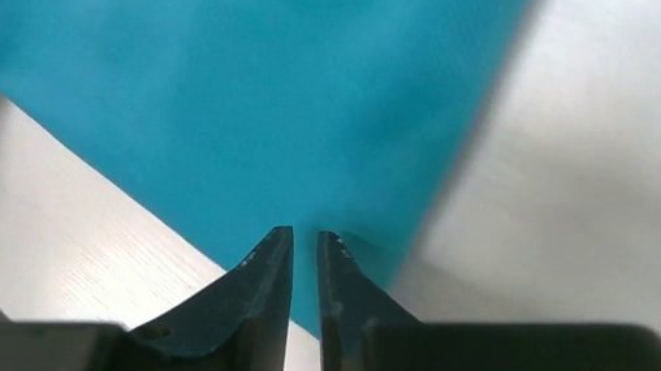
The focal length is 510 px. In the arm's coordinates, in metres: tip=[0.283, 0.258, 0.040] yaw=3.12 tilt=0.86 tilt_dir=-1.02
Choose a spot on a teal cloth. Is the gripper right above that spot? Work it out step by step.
Teal cloth: pixel (267, 47)
Going straight down, the gripper lands at: (340, 228)
Gap right in the picture ≈ -0.026 m
Gap up in the picture ≈ 0.058 m
Picture right, in the arm's axes = (cos(yaw), sin(yaw)) = (cos(3.12), sin(3.12)) = (-1.000, 0.022)
Picture up, in the arm's axes = (-sin(yaw), cos(yaw)) = (-0.022, -1.000)
Move = gap right × picture right + gap up × picture up = -0.026 × (-1.000, 0.022) + 0.058 × (-0.022, -1.000) = (0.025, -0.059) m
Goal = tip + move = (0.283, 0.258) + (0.025, -0.059) = (0.308, 0.199) m
Length of the move = √(0.025² + (-0.059)²) = 0.064 m
Lined up (within 0.02 m)? 0.064 ≥ 0.02, so no
